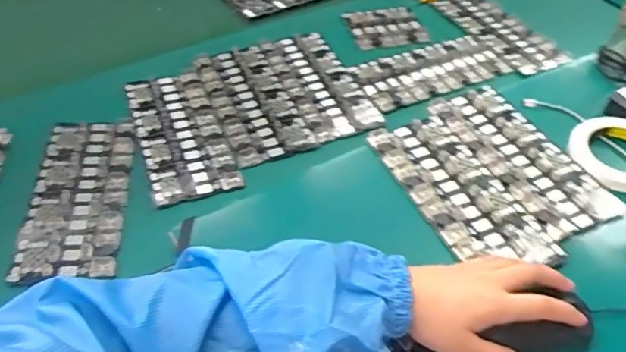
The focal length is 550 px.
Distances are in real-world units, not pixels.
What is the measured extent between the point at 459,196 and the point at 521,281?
0.475 feet

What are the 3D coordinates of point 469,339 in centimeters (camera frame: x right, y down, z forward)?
(12.0, 12.5, 42.0)

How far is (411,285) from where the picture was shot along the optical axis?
1.427 feet

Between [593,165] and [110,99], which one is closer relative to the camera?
[593,165]

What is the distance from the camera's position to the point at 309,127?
2.247ft

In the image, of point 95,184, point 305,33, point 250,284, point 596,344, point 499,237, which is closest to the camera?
point 250,284

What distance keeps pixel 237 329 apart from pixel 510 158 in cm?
36.8

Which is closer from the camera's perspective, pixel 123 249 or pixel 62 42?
pixel 123 249

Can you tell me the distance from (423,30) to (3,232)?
0.636 meters

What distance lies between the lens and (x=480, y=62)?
0.785 m

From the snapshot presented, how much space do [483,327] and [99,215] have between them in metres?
0.394

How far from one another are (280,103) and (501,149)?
0.911 feet

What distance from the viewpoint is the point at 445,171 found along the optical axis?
0.597 meters

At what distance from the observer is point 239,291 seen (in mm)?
411

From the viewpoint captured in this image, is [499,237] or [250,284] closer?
[250,284]

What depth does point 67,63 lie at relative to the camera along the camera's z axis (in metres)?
0.902

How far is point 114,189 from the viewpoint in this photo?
60.1cm

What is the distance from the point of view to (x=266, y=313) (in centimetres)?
40.4

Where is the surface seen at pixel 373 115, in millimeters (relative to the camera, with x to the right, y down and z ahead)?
(77, -77, 699)

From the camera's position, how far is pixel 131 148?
645 millimetres

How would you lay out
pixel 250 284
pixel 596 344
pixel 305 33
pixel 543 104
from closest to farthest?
pixel 250 284 < pixel 596 344 < pixel 543 104 < pixel 305 33

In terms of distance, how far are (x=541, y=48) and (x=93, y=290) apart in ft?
2.339

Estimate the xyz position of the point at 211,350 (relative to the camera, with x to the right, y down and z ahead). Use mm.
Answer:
(-75, 129, 408)
